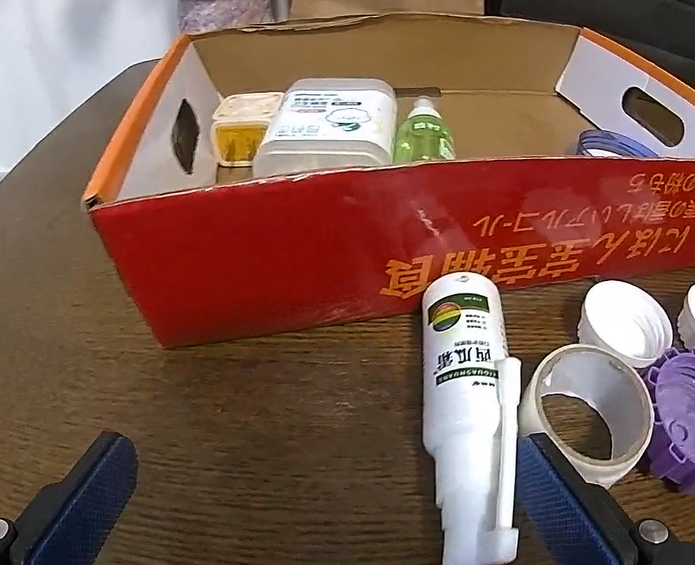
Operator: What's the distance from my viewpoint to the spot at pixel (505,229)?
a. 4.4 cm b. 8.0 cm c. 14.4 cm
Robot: c
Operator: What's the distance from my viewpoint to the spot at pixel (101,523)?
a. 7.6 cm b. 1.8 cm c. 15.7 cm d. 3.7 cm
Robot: a
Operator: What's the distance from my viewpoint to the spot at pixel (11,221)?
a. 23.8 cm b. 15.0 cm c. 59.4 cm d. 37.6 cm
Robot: a
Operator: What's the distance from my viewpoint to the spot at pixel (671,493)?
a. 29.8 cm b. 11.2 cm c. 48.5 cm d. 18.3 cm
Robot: b
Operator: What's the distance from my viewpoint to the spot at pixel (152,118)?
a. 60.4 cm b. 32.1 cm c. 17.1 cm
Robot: c
